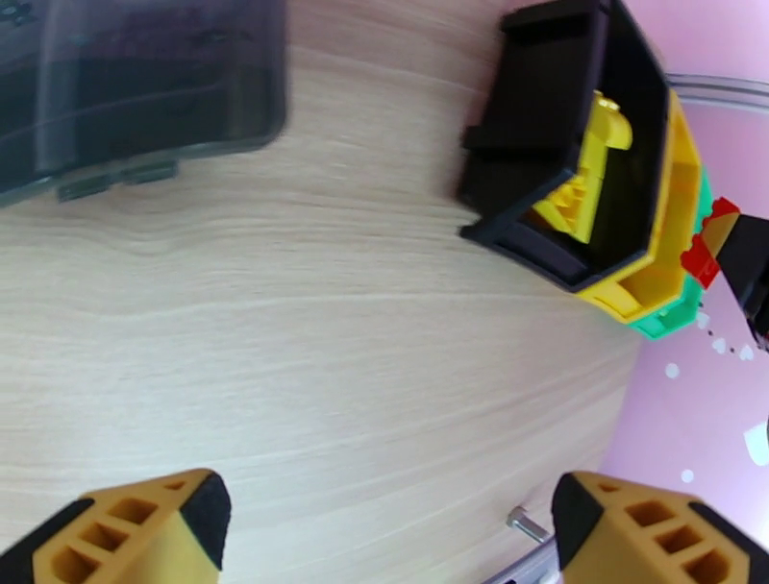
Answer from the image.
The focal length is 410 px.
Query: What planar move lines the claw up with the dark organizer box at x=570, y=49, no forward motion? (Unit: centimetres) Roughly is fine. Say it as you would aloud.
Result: Ten centimetres to the right / thirteen centimetres up
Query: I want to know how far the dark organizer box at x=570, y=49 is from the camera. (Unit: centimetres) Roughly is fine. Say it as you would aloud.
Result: Sixteen centimetres
